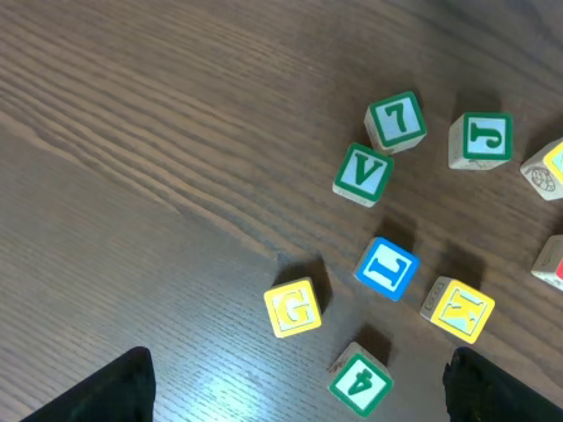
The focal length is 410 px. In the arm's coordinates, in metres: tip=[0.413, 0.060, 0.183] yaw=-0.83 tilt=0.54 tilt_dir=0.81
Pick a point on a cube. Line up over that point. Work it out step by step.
Cube: at (396, 124)
Going straight down, the gripper lands at: (303, 303)
Error right in the picture: about 0.057 m
Error up in the picture: about 0.113 m
Picture right, in the arm's axes = (cos(yaw), sin(yaw)) = (cos(-0.83), sin(-0.83)) = (0.675, -0.738)
Picture up, in the arm's axes = (-sin(yaw), cos(yaw)) = (0.738, 0.675)
Move = error right * picture right + error up * picture up = 0.057 * (0.675, -0.738) + 0.113 * (0.738, 0.675) = (0.122, 0.034) m
Target = tip + move = (0.413, 0.060) + (0.122, 0.034) = (0.535, 0.094) m
Distance to move = sqrt(0.122^2 + 0.034^2) = 0.127 m
Lined up before moving (within 0.02 m)? 0.127 >= 0.02, so no
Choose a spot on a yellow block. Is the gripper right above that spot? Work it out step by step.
Yellow block: at (291, 304)
Going straight down, the gripper lands at: (303, 303)
Error right in the picture: about -0.007 m
Error up in the picture: about 0.000 m
Picture right, in the arm's axes = (cos(yaw), sin(yaw)) = (cos(-0.83), sin(-0.83)) = (0.675, -0.738)
Picture up, in the arm's axes = (-sin(yaw), cos(yaw)) = (0.738, 0.675)
Move = error right * picture right + error up * picture up = -0.007 * (0.675, -0.738) + 0.000 * (0.738, 0.675) = (-0.005, 0.005) m
Target = tip + move = (0.413, 0.060) + (-0.005, 0.005) = (0.408, 0.065) m
Distance to move = sqrt((-0.005)^2 + 0.005^2) = 0.007 m
Lined up (within 0.02 m)? 0.007 < 0.02, so yes
